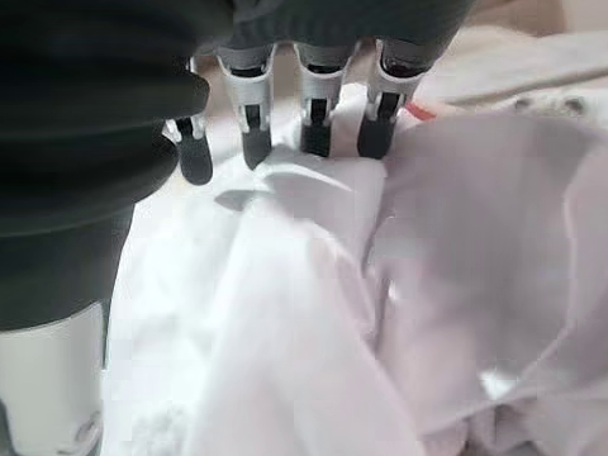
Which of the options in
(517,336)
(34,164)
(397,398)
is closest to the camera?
(34,164)

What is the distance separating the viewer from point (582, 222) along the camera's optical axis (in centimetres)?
12.0

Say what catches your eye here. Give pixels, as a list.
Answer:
- cloth (394, 331)

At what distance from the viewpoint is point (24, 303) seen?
57mm

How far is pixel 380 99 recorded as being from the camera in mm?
127

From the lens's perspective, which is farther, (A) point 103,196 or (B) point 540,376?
(B) point 540,376

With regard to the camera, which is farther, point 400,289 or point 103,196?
point 400,289

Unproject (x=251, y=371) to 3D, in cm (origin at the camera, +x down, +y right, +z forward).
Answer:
(3.5, -1.3, 9.7)

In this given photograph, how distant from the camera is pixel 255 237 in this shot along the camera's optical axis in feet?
0.384

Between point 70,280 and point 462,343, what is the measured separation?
0.108m

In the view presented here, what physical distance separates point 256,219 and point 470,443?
0.101 m

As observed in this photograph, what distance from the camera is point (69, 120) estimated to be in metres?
0.048

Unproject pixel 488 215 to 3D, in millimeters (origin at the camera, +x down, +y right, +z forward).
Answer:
(-4, 57, 130)

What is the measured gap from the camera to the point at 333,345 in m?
0.095

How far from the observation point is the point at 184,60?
0.063 metres

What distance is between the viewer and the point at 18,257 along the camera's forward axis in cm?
5.4

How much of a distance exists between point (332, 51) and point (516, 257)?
8.1 cm

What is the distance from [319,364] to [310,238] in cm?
3.5
